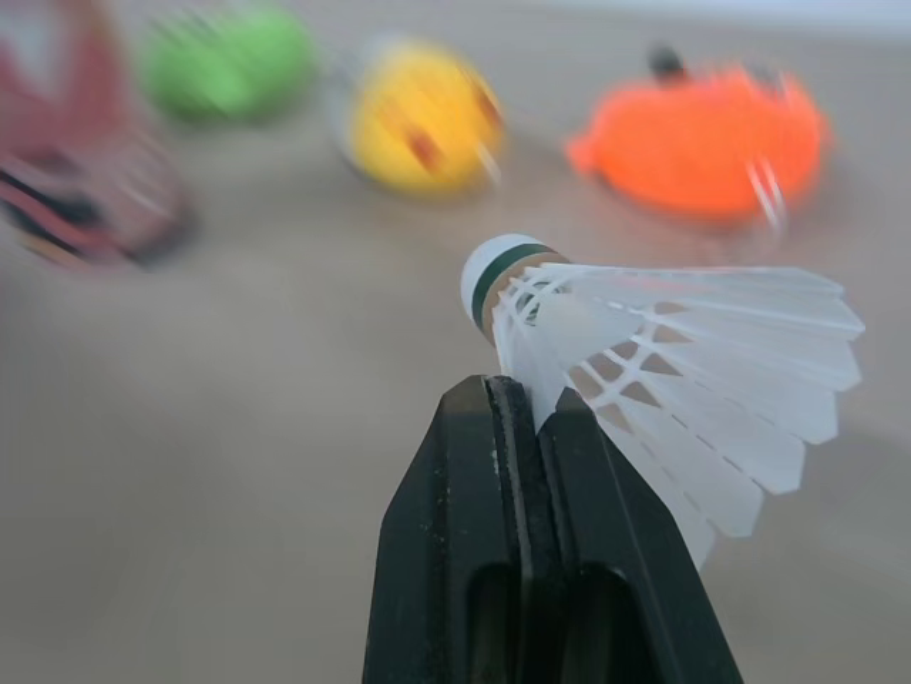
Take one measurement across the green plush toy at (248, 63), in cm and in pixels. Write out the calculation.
Real size ≈ 9.6 cm
Edge pixels: (144, 72), (315, 58)
Apparent size = √((315 - 144)² + (72 - 58)²) = 172 px
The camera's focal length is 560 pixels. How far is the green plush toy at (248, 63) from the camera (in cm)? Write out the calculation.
Depth = focal length · real size / apparent size = 560 · 9.6 / 172 = 31.3 cm
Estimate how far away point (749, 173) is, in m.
0.20
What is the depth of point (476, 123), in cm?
23.1
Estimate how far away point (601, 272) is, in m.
0.12
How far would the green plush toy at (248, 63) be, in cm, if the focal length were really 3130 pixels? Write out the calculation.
Depth = focal length · real size / apparent size = 3130 · 9.6 / 172 = 174.7 cm
